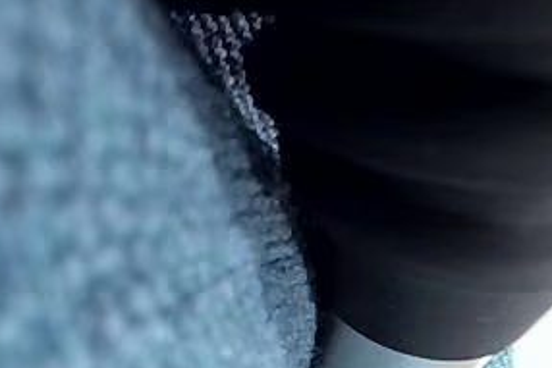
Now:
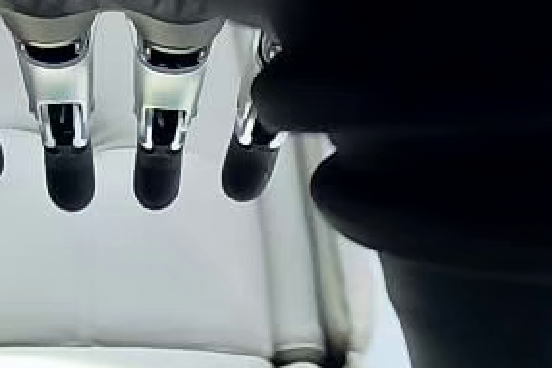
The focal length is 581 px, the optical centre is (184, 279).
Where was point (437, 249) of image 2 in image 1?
on the gripper
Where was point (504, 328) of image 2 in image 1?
on the gripper
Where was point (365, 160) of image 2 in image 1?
on the gripper
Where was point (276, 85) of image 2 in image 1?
on the gripper
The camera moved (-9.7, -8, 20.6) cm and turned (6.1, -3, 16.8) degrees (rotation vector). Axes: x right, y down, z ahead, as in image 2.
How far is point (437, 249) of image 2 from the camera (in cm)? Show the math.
Same point in image 1: it moves with the camera, so can't triangulate
Depth ≈ 6.8 cm
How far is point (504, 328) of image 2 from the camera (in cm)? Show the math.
Same point in image 1: it moves with the camera, so can't triangulate
Depth ≈ 7.1 cm
